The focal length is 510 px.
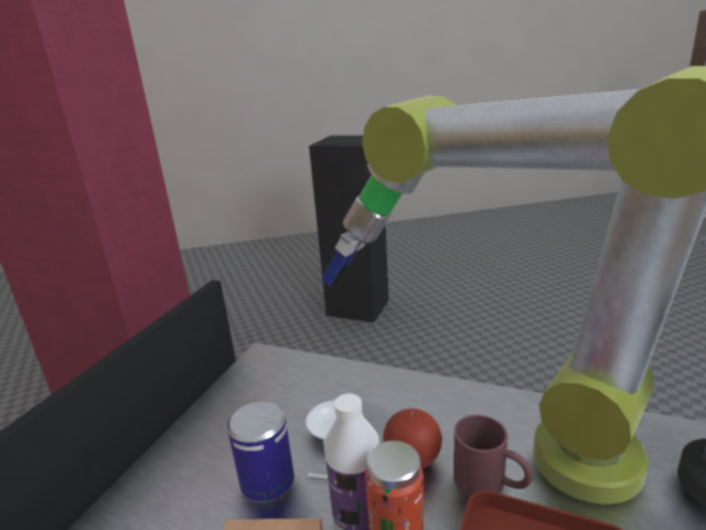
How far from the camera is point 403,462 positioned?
0.531 metres

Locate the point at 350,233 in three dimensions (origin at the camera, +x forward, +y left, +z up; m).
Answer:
(0.814, 0.004, 0.050)

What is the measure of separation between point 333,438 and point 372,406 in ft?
0.872

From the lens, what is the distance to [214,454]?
0.754 metres

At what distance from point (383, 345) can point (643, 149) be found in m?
1.846

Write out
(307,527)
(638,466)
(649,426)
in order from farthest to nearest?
(649,426)
(638,466)
(307,527)

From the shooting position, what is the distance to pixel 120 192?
57.72 inches

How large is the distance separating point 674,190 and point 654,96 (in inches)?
3.34

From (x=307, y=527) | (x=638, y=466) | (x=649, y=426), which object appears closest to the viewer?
(x=307, y=527)

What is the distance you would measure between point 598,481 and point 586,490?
0.019 m

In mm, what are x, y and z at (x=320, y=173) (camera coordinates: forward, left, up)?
(2205, 140, 391)

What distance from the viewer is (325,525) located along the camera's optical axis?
2.075 ft

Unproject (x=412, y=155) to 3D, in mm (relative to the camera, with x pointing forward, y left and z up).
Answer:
(686, -79, 147)

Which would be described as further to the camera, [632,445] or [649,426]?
[649,426]

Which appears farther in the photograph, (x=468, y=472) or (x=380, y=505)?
(x=468, y=472)

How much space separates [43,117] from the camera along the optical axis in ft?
4.299

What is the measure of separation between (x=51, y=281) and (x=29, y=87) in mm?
584

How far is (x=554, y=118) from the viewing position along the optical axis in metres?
0.542

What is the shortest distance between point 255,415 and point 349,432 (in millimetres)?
158

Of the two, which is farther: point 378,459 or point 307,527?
point 307,527

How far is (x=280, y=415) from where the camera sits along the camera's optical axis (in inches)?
25.86

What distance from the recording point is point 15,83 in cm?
129.8

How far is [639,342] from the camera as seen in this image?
55.7cm
